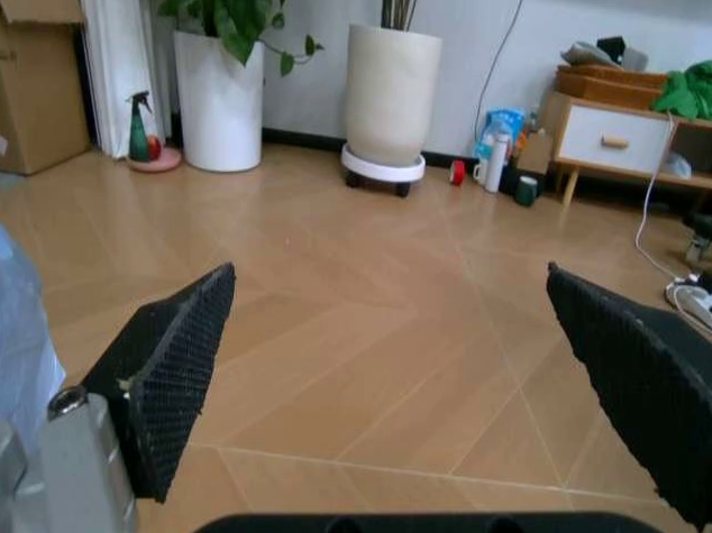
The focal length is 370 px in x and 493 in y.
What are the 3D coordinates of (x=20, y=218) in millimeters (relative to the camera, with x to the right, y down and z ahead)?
(-1039, -112, 1104)

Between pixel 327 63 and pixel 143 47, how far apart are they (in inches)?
34.07

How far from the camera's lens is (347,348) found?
0.860 meters

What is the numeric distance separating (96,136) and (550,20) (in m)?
2.262

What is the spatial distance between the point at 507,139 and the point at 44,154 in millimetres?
1991

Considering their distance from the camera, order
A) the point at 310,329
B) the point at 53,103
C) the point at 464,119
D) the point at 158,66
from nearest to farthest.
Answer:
1. the point at 310,329
2. the point at 53,103
3. the point at 158,66
4. the point at 464,119

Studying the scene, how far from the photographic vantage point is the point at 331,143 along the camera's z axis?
2065 mm

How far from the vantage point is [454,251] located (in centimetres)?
130.8

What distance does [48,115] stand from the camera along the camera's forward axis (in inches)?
54.11

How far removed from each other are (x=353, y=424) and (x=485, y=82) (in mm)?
1751

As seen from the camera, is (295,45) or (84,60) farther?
(295,45)

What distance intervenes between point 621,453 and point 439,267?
611mm

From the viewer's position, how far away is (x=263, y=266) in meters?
1.077

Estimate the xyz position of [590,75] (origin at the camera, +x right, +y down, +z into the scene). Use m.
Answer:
(1.082, -0.660, 1.677)

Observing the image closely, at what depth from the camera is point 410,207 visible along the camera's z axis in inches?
62.23

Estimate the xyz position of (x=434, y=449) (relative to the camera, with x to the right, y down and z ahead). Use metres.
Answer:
(0.148, 0.259, 0.685)

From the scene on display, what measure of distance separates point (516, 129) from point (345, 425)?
166.1cm

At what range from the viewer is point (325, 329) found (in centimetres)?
90.0

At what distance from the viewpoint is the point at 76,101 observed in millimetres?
1493

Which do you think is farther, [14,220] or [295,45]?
[295,45]

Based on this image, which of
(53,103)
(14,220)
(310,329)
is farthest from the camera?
(53,103)

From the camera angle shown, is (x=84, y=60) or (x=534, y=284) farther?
(x=84, y=60)

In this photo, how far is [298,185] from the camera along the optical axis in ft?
5.297
